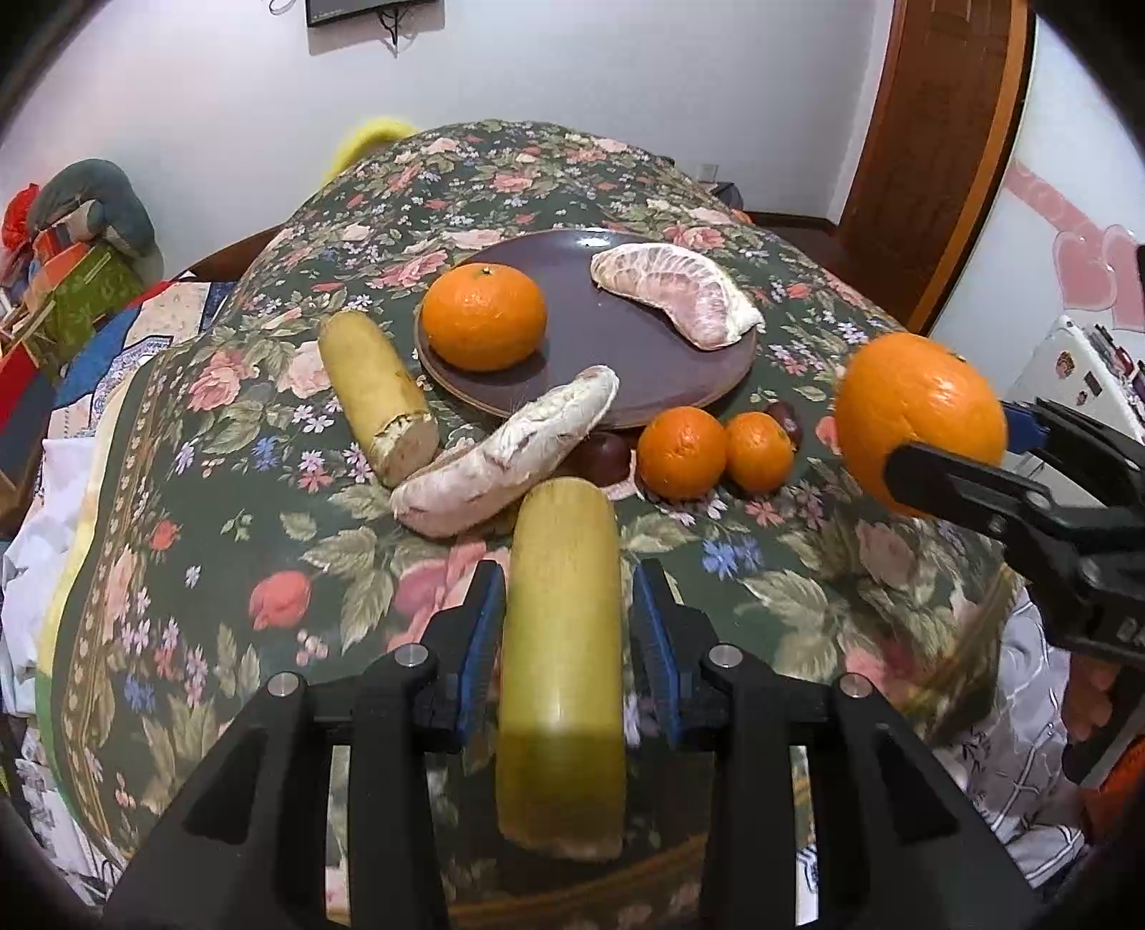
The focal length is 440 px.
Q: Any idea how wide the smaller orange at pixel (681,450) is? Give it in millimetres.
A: about 35 millimetres
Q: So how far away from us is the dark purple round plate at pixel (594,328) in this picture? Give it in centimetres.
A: about 24.8 centimetres
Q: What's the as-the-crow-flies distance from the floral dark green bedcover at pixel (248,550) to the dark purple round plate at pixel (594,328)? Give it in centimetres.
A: about 21.4 centimetres
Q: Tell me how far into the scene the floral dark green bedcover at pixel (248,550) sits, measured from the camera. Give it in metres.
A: about 0.143 metres
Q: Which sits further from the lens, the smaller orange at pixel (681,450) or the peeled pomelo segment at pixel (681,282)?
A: the peeled pomelo segment
